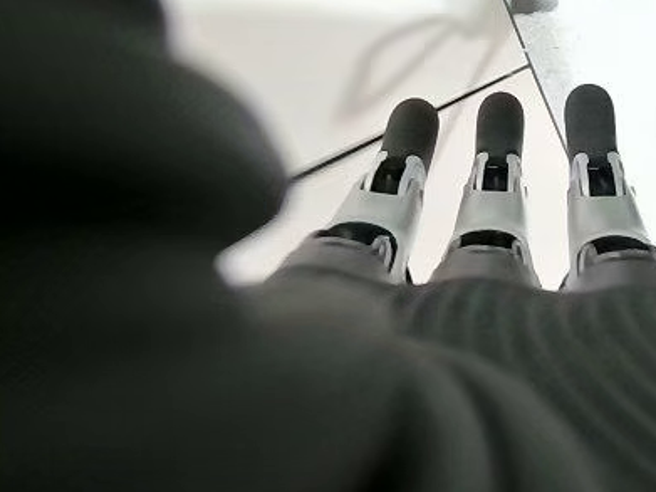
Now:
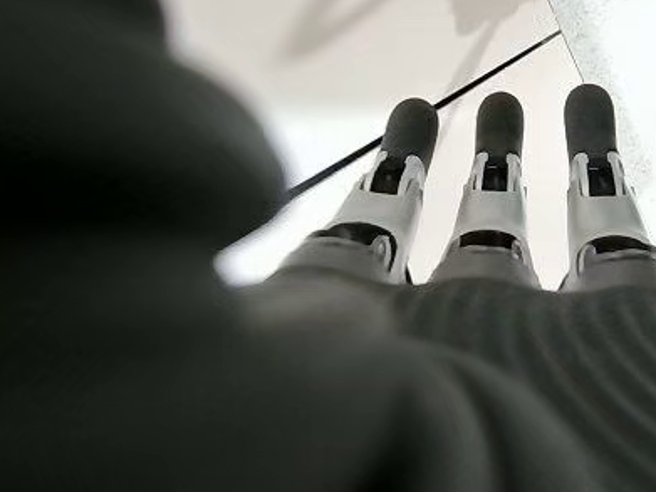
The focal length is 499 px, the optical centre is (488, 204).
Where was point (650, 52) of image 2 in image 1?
[619, 91]
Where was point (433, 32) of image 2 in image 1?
[390, 54]
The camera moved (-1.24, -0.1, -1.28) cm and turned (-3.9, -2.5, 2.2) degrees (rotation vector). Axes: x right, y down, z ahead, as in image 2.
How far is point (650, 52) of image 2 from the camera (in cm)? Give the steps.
In image 1: (619, 91)
Lens distortion: small
Corrected for the turn = (619, 91) rotated by (3.9, 2.5, -2.2) degrees = (640, 47)
Parallax in x = 640 - 650 = -10 px
Pixels from centre = 640 - 488 = 152 px
Depth = (focal length * move right - pixels from centre * move ahead) / parallax = (499 * (-1.24) - 152 * (-1.28)) / (-10) = (-618.76 - (-194.56)) / (-10) = -424.2 / (-10) = 42.4 cm
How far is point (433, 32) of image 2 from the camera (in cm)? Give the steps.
In image 1: (390, 54)
Lens distortion: small
Corrected for the turn = (390, 54) rotated by (3.9, 2.5, -2.2) degrees = (404, 21)
Parallax in x = 404 - 433 = -29 px
Pixels from centre = 404 - 488 = -84 px
Depth = (focal length * move right - pixels from centre * move ahead) / parallax = (499 * (-1.24) - (-84) * (-1.28)) / (-29) = (-618.76 - 107.52) / (-29) = -726.28 / (-29) = 25.0 cm
